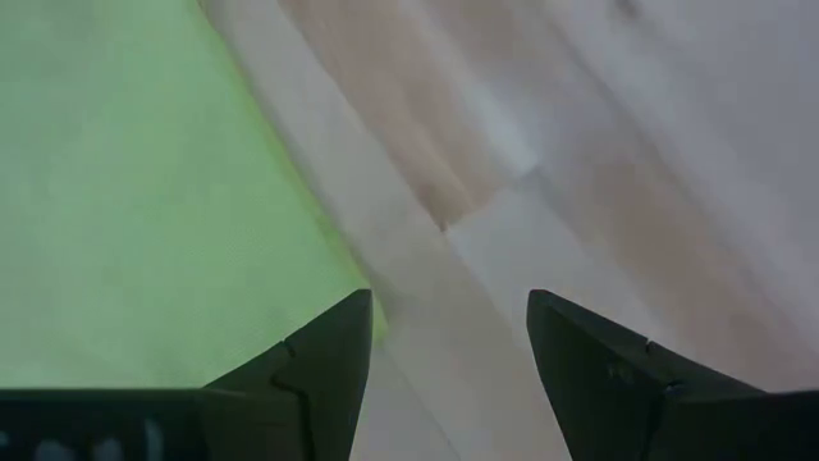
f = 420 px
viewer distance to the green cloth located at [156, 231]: 17.2 cm.
